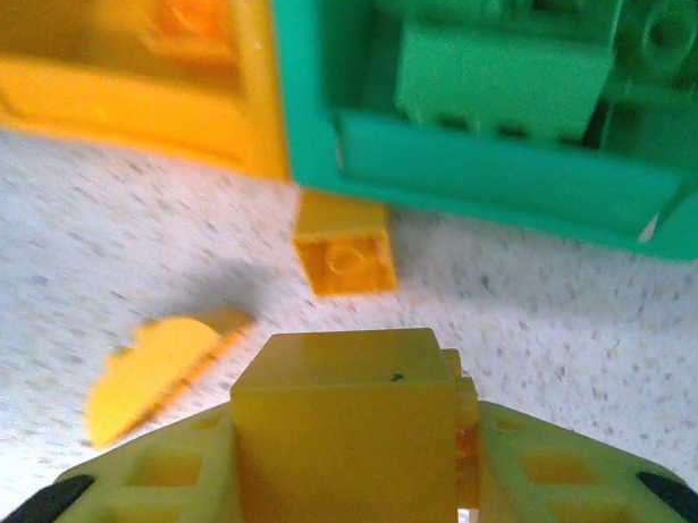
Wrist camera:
Operator: what is distance of the surface at [258, 388] to the camera
I need it in cm. Leave out the unit.
Robot: 7.6
Operator: what is distance of the surface at [213, 317] to the camera
I need it in cm. Leave out the unit.
Robot: 16.1
Operator: what is distance of the surface at [428, 371] to the camera
I need it in cm. Leave out the unit.
Robot: 7.7
